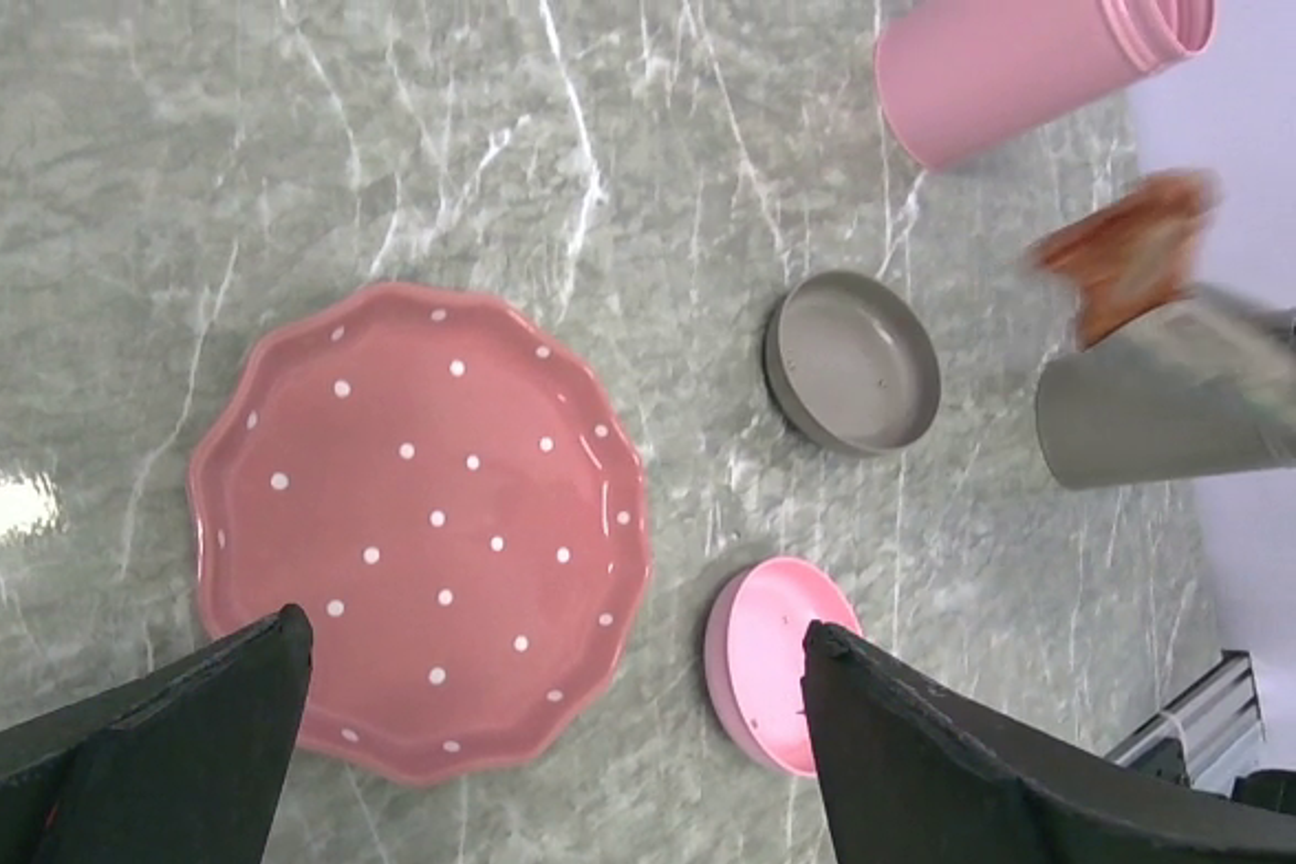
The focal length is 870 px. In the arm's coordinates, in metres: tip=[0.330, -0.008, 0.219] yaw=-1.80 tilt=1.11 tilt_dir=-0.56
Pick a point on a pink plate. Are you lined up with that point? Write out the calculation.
Pink plate: pixel (417, 472)
Spot straight below the gripper: (264, 639)
Gap right in the picture ≈ 0.054 m
Gap up in the picture ≈ 0.069 m
Picture right, in the arm's axes = (cos(yaw), sin(yaw)) = (cos(-1.80), sin(-1.80)) = (-0.227, -0.974)
Picture up, in the arm's axes = (-sin(yaw), cos(yaw)) = (0.974, -0.227)
Move = gap right · picture right + gap up · picture up = 0.054 · (-0.227, -0.974) + 0.069 · (0.974, -0.227) = (0.055, -0.068) m
New position = tip + move = (0.330, -0.008) + (0.055, -0.068) = (0.385, -0.076) m
Length of the move = √(0.055² + (-0.068)²) = 0.087 m
Lined up (within 0.02 m)? 0.087 ≥ 0.02, so no
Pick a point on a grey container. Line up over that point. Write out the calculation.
Grey container: pixel (847, 353)
Spot straight below the gripper: (264, 639)
Gap right in the picture ≈ 0.320 m
Gap up in the picture ≈ 0.174 m
Picture right, in the arm's axes = (cos(yaw), sin(yaw)) = (cos(-1.80), sin(-1.80)) = (-0.227, -0.974)
Picture up, in the arm's axes = (-sin(yaw), cos(yaw)) = (0.974, -0.227)
Move = gap right · picture right + gap up · picture up = 0.320 · (-0.227, -0.974) + 0.174 · (0.974, -0.227) = (0.097, -0.351) m
New position = tip + move = (0.330, -0.008) + (0.097, -0.351) = (0.427, -0.359) m
Length of the move = √(0.097² + (-0.351)²) = 0.364 m
Already lined up (within 0.02 m)? 0.364 ≥ 0.02, so no
